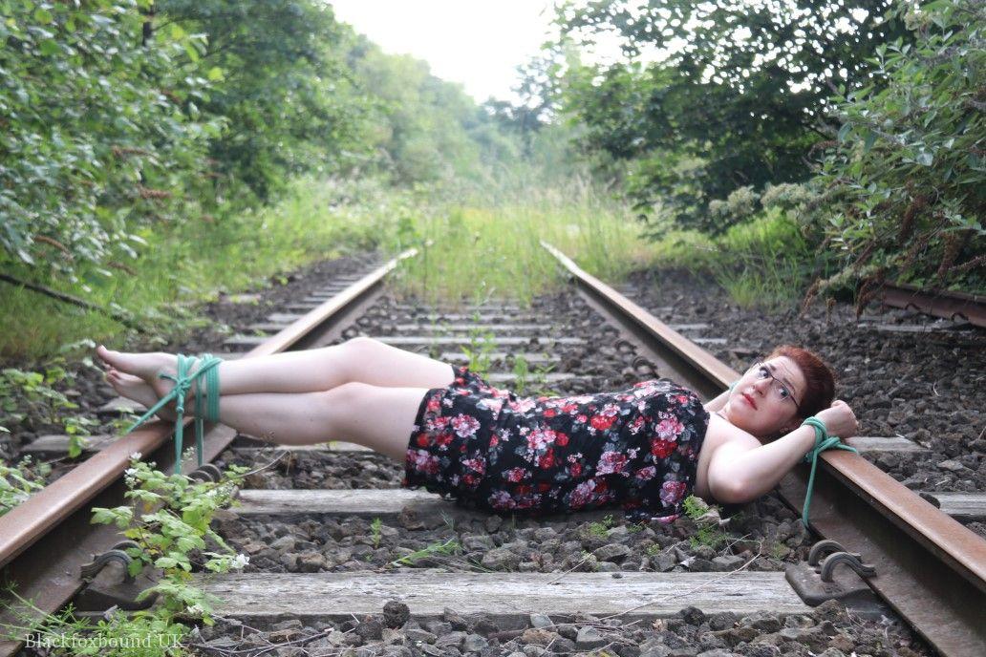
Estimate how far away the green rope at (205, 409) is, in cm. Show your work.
Edge pixels: (210, 355), (176, 473)
Physical size ≈ 35.4 cm
Size in the image = √((210 - 176)² + (473 - 355)²) = 123 px
Focal length ≈ 1010 px
Distance from the camera = focal length × physical size / size in the image = 1010 × 35.4 / 123 = 290.7 cm
